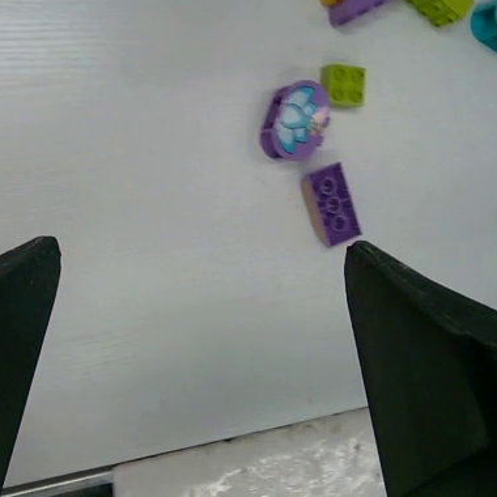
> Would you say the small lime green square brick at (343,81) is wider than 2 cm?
Yes.
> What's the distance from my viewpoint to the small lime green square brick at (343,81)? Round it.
~41 cm.
